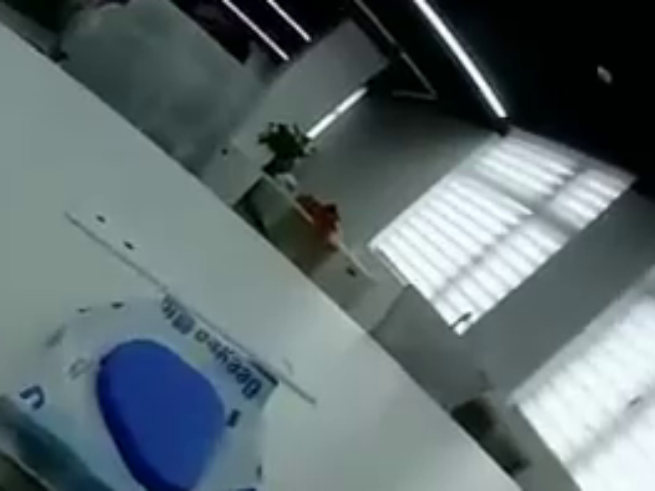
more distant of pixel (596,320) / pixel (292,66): pixel (292,66)
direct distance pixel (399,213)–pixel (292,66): 2.12 meters
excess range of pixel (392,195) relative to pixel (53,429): 4.72 meters
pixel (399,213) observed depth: 4.62 meters
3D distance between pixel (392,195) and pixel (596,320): 2.57 meters
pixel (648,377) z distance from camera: 2.16 meters
